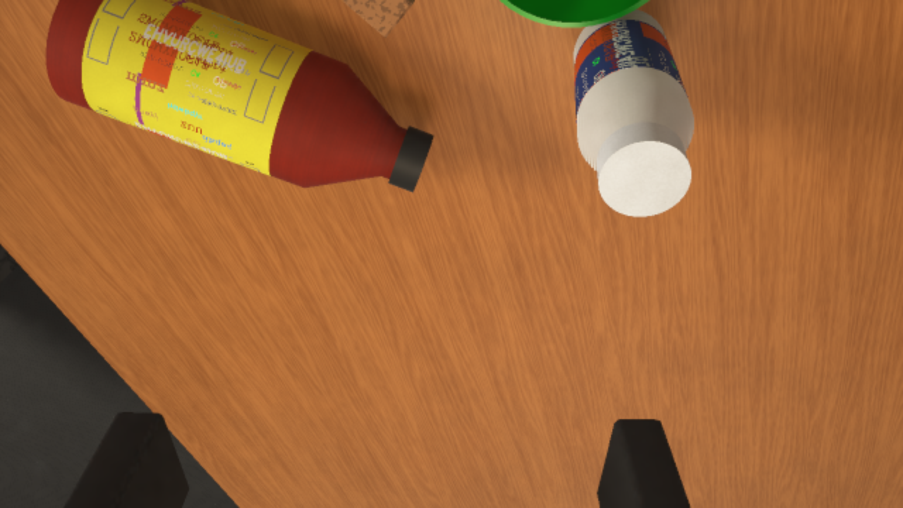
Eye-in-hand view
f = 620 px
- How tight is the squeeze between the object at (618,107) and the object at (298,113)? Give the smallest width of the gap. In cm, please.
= 7
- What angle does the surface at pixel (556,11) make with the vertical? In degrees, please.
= 8
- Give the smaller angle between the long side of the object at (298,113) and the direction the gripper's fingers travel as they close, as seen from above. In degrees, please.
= 19
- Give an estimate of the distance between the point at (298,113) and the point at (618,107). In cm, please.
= 14
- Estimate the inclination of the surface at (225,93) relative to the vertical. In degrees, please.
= 61
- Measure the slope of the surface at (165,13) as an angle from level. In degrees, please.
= 76
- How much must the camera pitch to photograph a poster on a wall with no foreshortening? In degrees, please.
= 50
